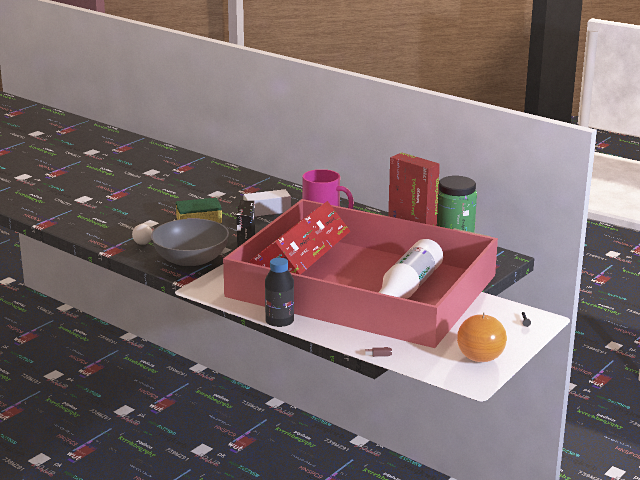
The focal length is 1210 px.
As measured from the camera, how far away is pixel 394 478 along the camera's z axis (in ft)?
9.372

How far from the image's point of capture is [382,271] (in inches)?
87.73

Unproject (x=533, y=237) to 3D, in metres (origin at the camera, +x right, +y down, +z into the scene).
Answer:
(0.440, -0.005, 2.488)

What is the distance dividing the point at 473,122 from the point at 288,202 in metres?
0.415

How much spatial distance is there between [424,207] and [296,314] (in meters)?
0.343

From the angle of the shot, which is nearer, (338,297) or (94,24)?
(338,297)

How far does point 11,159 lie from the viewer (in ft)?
9.011

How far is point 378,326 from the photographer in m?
2.014

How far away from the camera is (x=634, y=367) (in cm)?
332.3

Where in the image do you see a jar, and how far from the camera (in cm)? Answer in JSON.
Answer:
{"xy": [457, 203], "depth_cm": 227.2}

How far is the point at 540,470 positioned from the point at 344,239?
2.495ft

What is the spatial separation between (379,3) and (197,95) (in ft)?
6.665

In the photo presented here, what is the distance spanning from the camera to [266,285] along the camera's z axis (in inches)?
79.64

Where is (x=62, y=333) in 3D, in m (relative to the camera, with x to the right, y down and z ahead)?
(-0.742, 0.269, 3.480)

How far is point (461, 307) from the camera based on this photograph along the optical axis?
81.48 inches

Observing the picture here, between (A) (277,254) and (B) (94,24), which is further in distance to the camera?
(B) (94,24)

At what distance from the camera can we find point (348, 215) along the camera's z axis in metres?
2.311

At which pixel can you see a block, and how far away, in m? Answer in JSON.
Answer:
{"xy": [269, 202], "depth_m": 2.458}

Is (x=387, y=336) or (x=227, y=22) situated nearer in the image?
(x=387, y=336)
